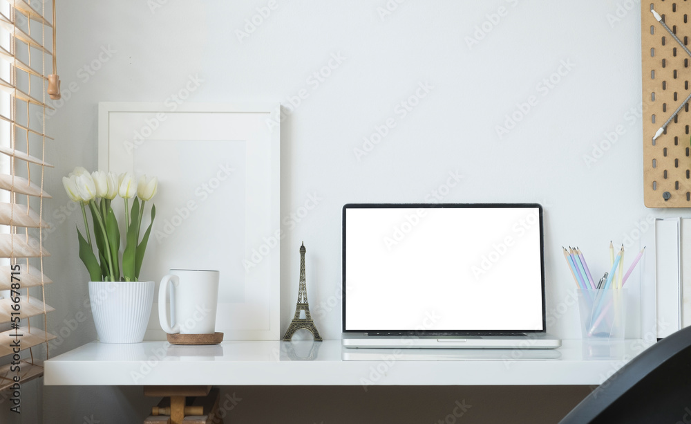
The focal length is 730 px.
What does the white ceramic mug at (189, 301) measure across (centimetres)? 10.9 centimetres
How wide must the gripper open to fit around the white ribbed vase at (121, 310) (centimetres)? 10.5 centimetres
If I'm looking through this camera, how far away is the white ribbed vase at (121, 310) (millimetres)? 1252 millimetres
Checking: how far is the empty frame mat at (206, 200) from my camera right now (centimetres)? 136.2 centimetres
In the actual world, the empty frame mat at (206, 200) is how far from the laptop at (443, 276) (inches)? 18.0 inches
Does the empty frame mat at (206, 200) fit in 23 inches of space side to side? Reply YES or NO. YES
